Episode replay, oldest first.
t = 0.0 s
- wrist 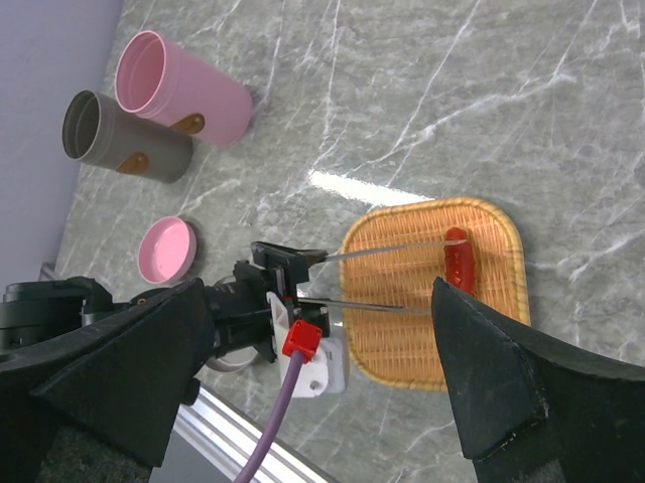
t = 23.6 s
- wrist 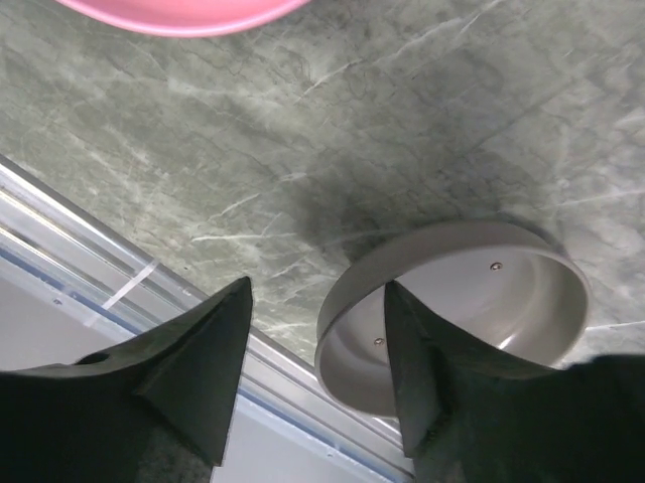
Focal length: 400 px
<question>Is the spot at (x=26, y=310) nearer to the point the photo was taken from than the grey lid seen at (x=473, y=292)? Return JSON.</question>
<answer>{"estimate": false}</answer>
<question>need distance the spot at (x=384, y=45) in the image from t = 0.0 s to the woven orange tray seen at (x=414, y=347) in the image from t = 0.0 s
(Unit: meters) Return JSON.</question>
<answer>{"estimate_m": 0.374}</answer>
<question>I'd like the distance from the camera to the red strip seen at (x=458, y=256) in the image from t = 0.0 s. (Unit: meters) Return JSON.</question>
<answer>{"estimate_m": 0.396}</answer>
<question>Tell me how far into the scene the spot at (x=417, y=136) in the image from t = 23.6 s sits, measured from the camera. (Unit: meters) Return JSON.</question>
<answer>{"estimate_m": 0.139}</answer>
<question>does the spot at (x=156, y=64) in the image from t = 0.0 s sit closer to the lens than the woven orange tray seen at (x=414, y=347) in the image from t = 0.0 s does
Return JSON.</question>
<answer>{"estimate": false}</answer>
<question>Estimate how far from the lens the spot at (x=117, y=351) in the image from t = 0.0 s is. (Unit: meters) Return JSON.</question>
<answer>{"estimate_m": 0.090}</answer>
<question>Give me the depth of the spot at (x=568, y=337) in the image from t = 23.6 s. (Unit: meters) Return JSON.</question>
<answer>{"estimate_m": 0.164}</answer>
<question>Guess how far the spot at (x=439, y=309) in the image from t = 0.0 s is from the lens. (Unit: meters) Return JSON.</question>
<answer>{"estimate_m": 0.137}</answer>
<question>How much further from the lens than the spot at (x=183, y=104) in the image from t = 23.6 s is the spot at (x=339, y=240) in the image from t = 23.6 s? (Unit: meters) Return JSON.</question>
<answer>{"estimate_m": 0.032}</answer>
